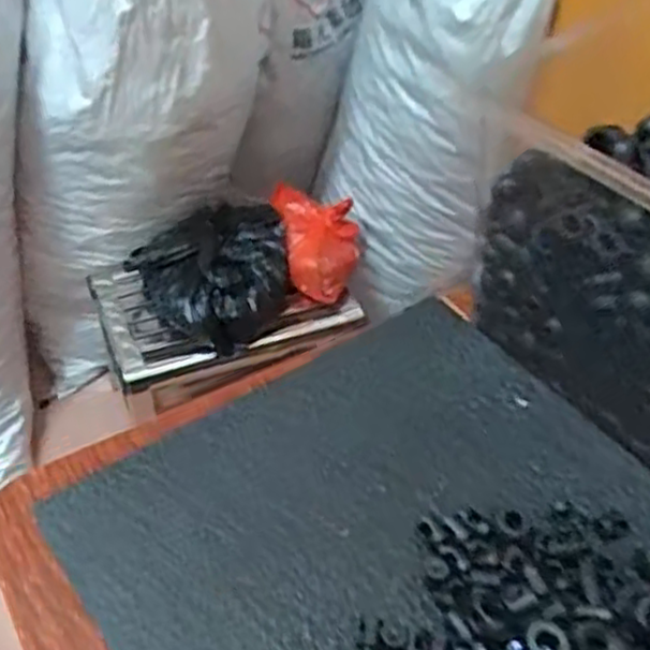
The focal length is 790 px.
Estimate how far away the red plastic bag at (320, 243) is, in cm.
94.5
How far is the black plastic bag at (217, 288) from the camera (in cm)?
90.4
